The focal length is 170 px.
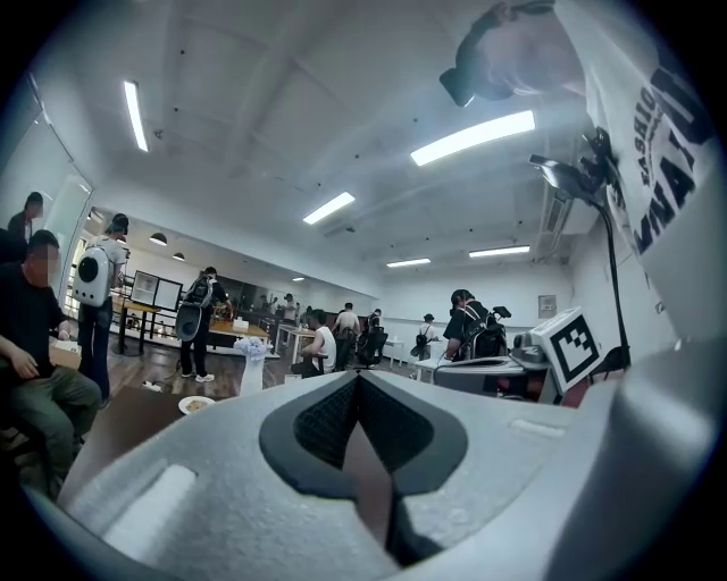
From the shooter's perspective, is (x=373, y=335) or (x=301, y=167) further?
(x=373, y=335)

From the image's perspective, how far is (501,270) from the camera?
3887mm

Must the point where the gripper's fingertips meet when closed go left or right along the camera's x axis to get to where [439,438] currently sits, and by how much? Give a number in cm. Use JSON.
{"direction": "right", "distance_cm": 2.4}

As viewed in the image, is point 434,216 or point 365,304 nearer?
point 434,216

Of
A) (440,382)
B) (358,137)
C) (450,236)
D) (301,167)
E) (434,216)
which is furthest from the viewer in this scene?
(450,236)

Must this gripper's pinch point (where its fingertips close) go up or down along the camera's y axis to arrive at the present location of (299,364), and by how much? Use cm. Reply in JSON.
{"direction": "down", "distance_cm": 96.2}

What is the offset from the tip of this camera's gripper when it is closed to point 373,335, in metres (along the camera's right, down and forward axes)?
(0.264, 0.961, 3.542)

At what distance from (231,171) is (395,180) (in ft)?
11.048

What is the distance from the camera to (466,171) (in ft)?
6.965

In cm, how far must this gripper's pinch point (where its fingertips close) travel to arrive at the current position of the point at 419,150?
199.9

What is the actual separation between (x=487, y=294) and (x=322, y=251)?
15.365ft

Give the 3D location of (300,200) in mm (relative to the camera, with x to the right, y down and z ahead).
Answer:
(-1363, -2016, 3530)

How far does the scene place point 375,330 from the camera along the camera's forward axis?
146.57 inches

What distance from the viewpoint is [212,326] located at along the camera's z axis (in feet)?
6.782

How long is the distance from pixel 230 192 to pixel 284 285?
3.425 m

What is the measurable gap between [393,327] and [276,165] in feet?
17.552

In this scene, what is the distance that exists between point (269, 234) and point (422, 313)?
15.398 feet

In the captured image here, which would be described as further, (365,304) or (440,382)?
(365,304)

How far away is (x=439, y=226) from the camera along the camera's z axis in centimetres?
350.9

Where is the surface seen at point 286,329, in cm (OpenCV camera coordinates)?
(-182.5, 101.3, 400.2)

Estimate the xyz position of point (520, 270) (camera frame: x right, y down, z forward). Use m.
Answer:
(4.229, -0.483, 3.558)

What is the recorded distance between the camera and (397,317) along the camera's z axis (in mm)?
5544

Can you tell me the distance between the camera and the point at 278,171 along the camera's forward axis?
9.150 feet

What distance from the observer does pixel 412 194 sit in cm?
284.8

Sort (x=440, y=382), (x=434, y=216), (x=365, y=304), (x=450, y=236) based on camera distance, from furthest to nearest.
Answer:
1. (x=365, y=304)
2. (x=450, y=236)
3. (x=434, y=216)
4. (x=440, y=382)

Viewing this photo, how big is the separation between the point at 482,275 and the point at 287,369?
537.7 centimetres

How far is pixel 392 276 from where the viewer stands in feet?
19.553
